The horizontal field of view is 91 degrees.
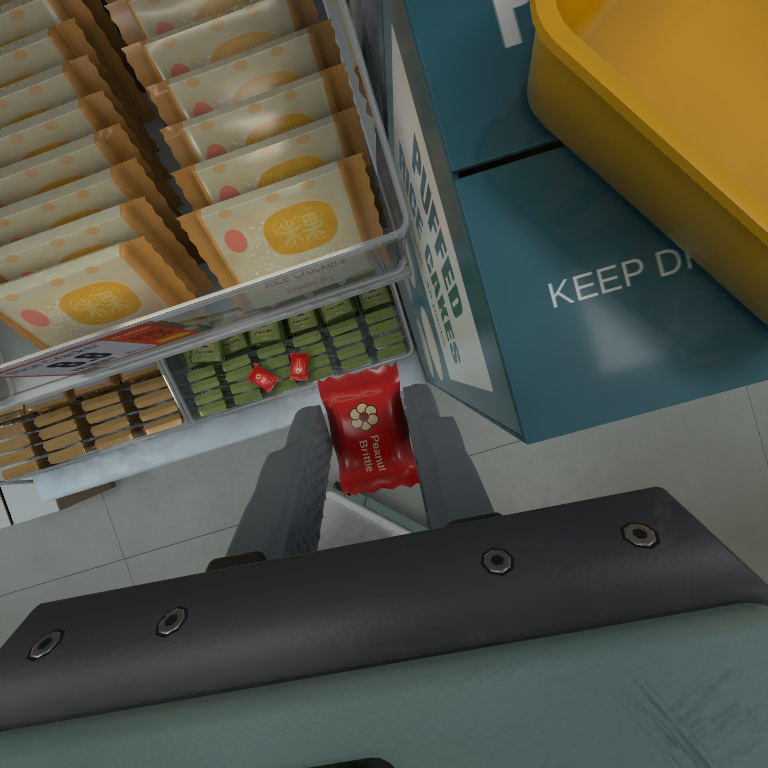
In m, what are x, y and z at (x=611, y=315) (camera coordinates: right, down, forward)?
(0.114, -0.034, 0.188)

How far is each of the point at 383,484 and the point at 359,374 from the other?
1.79 inches

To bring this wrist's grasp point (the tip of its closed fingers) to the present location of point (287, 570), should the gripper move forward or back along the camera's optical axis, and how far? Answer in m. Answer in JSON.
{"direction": "back", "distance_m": 0.090}

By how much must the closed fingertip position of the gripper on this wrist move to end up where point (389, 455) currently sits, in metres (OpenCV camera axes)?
(0.009, 0.014, -0.008)

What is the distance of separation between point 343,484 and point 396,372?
0.166ft

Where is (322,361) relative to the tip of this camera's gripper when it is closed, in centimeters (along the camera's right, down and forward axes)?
(-10.4, -5.4, 52.6)

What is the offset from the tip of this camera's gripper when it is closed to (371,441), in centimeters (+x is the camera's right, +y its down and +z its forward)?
(0.2, 0.9, -0.9)

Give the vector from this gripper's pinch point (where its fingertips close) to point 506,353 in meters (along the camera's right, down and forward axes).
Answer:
(0.069, -0.029, 0.039)

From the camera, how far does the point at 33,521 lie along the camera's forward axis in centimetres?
121.5

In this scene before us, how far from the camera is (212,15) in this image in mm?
329

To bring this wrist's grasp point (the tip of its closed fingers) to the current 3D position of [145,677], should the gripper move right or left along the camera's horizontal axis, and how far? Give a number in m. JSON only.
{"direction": "left", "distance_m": 0.025}

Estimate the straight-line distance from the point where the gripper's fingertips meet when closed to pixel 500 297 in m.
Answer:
0.095

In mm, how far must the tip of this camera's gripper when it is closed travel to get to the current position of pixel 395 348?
526

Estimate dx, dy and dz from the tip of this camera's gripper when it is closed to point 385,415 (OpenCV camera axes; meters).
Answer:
(0.008, -0.001, -0.009)

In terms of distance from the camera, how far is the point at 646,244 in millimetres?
185

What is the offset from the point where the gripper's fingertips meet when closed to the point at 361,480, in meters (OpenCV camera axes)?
(-0.002, 0.026, 0.000)

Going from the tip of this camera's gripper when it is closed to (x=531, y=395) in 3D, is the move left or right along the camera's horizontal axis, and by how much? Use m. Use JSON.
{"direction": "right", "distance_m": 0.082}

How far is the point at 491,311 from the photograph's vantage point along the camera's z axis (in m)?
0.190

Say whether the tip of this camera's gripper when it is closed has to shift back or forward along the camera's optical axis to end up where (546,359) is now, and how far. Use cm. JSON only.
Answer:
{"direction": "forward", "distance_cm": 3.8}

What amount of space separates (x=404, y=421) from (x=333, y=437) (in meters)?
0.029
